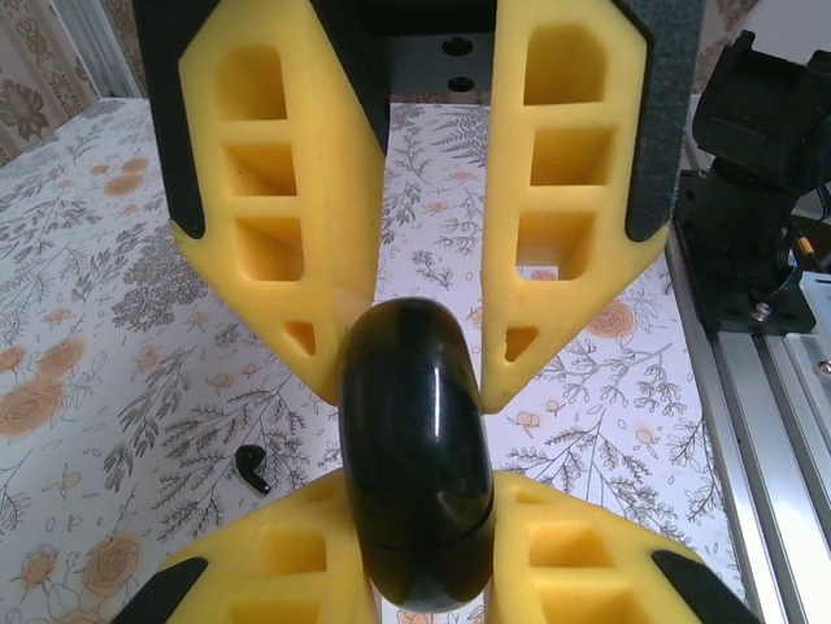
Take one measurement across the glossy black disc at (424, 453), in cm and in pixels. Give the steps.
True span ≈ 2.0 cm
Edges: (344, 468), (486, 443)
Span in pixels = √((486 − 344)² + (468 − 443)²) = 144 px
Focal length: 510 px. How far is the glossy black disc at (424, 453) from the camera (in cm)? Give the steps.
Distance from the camera = focal length × true span / span in pixels = 510 × 2.0 / 144 = 7.1 cm
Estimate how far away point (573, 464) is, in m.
0.286
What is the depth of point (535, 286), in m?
0.074
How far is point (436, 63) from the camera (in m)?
0.115
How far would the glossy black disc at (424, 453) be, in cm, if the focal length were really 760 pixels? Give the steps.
Distance from the camera = focal length × true span / span in pixels = 760 × 2.0 / 144 = 10.6 cm
